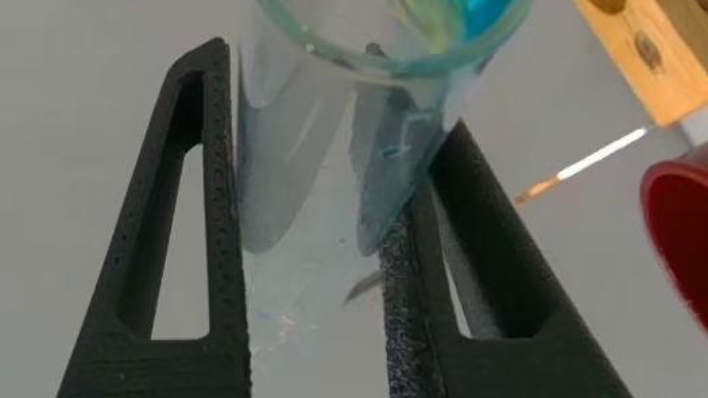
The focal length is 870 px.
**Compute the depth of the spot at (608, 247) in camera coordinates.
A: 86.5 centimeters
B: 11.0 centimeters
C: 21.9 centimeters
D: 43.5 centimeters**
D

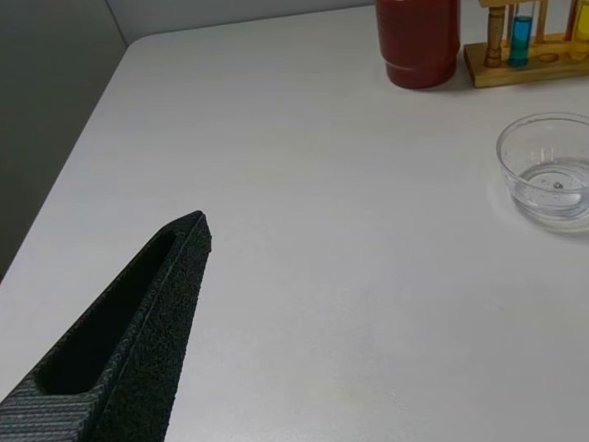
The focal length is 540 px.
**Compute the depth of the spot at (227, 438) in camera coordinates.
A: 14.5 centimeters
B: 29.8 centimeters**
B

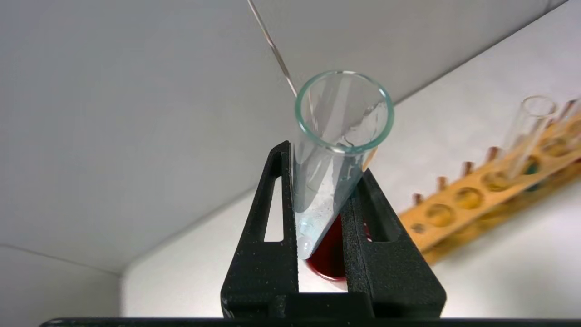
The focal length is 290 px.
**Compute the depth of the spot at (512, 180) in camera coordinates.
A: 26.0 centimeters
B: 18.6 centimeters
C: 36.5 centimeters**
A

